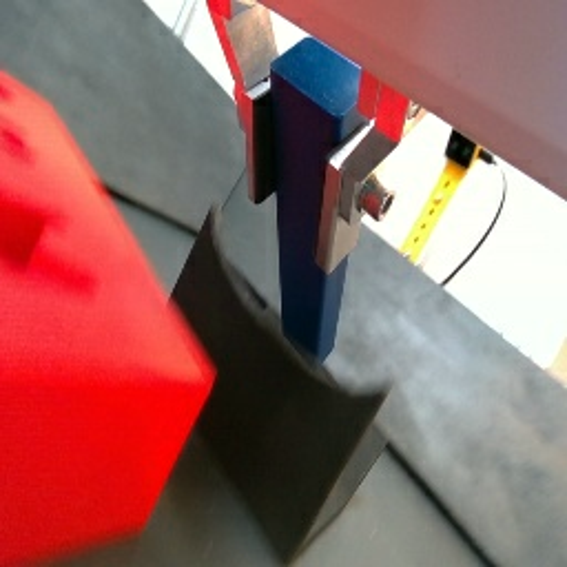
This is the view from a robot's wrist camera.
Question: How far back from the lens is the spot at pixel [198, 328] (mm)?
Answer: The depth is 189 mm.

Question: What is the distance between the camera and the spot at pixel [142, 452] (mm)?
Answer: Close to 102 mm.

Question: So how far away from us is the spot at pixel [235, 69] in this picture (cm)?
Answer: I'd estimate 11.9 cm.

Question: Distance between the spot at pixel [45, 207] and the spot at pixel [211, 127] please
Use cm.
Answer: Roughly 43.5 cm in a straight line.

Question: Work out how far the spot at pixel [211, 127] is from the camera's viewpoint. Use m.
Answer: Looks like 0.527 m.

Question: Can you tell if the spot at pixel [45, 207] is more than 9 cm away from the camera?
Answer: yes

